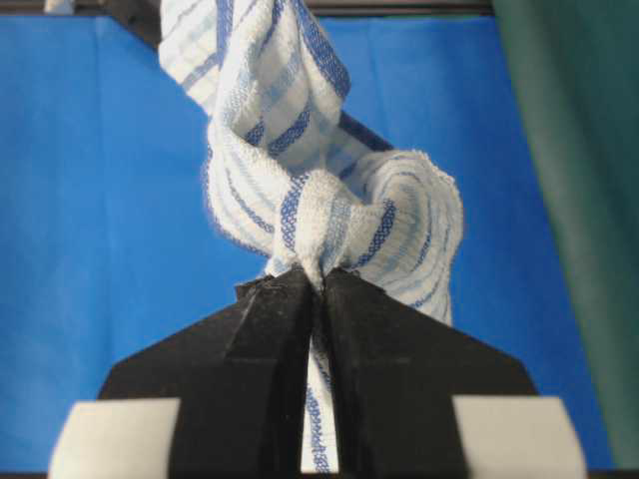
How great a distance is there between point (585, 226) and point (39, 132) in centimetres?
42.7

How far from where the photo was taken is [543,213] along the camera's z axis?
1.809 feet

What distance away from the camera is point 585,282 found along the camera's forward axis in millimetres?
521

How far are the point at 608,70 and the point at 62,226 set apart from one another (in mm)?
420

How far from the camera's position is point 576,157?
1.709ft

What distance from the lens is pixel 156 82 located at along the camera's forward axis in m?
0.50

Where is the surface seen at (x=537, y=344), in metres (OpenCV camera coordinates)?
(0.179, 0.077, 0.522)

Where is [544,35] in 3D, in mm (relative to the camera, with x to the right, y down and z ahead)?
(192, -179, 542)

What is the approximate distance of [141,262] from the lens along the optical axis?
476 millimetres

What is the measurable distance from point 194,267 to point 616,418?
345mm

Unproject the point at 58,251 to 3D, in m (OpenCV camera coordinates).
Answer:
(-0.184, 0.002, 0.465)

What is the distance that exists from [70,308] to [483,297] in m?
0.32

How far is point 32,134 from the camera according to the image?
1.569 ft

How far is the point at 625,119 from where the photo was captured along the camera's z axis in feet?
1.57

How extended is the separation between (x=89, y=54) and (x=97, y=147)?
0.08 metres

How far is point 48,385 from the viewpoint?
45.9 cm

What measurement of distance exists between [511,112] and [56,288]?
1.314 ft

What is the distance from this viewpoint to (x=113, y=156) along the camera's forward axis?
485 millimetres
